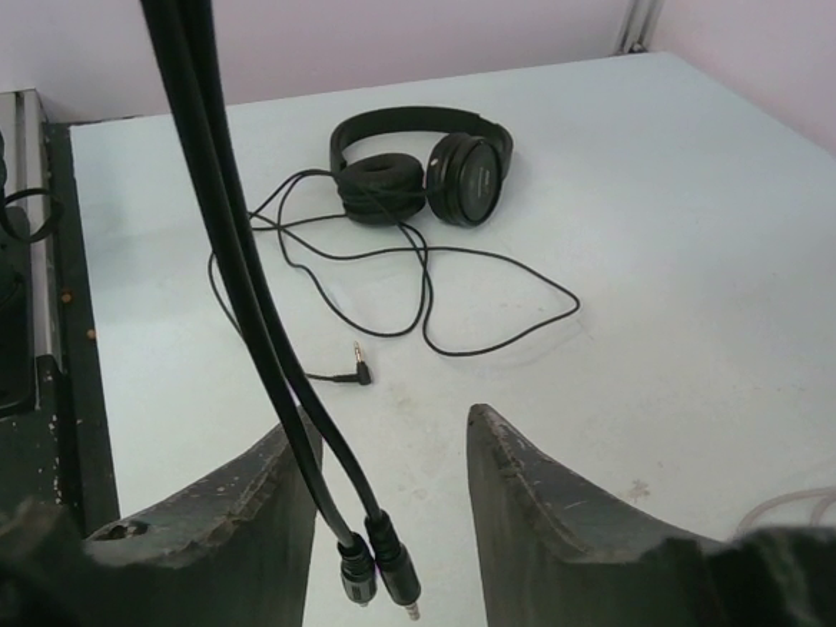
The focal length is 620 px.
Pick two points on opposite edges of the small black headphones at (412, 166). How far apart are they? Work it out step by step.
Physical span: about 14.5 cm
Opposite edges: (331, 166), (508, 166)
Span in the image = 508 - 331 = 177 px
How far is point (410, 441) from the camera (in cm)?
35.7
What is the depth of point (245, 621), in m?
0.078
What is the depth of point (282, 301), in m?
0.427
